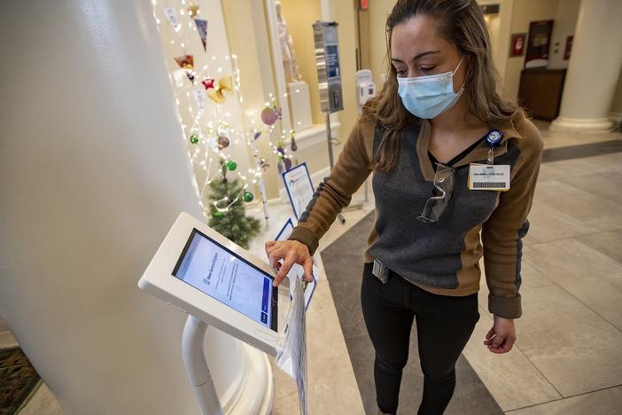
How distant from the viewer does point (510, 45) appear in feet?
24.3

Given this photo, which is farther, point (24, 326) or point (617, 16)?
point (617, 16)

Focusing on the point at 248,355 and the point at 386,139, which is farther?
the point at 248,355

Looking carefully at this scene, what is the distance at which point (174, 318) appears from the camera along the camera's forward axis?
3.46ft

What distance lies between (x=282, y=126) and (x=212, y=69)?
877 millimetres

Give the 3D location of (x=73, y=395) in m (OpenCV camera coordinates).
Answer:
(-0.67, 0.53, 0.94)

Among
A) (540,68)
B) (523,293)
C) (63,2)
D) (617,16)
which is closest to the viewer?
(63,2)

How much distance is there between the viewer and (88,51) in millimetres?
767

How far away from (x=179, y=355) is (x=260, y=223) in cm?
218

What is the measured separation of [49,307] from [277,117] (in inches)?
102

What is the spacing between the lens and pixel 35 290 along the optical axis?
2.68 feet

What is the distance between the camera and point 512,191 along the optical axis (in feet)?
2.80

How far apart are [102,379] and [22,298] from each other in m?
0.32

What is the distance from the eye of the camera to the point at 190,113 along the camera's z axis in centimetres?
299

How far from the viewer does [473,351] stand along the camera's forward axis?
1.82m

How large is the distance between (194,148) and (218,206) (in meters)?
0.66

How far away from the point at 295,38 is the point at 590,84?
16.9 ft

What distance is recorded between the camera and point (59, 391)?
0.94 metres

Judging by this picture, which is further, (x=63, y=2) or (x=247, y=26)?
(x=247, y=26)

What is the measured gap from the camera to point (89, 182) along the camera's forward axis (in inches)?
32.5

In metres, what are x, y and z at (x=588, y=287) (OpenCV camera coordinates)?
(1.83, 0.53, 2.19)

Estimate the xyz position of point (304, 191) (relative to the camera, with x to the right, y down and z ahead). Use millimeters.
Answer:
(-49, -121, 2461)

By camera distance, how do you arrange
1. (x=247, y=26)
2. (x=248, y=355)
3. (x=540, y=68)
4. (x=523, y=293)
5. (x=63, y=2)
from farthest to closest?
(x=540, y=68) > (x=247, y=26) > (x=523, y=293) > (x=248, y=355) > (x=63, y=2)
